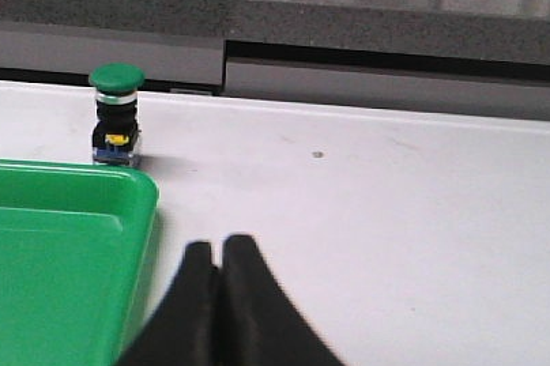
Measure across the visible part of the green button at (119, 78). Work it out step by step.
Actual span ≈ 3.7 cm
Edge pixels: (90, 78), (144, 78)
Span in the image = 144 − 90 = 54 px
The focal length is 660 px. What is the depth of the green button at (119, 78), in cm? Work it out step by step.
Distance from the camera = focal length × actual span / span in the image = 660 × 3.7 / 54 = 45.2 cm
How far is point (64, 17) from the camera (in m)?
0.59
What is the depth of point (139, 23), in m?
0.58
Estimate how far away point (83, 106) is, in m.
0.58
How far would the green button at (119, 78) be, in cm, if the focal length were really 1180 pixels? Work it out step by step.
Distance from the camera = focal length × actual span / span in the image = 1180 × 3.7 / 54 = 80.9 cm
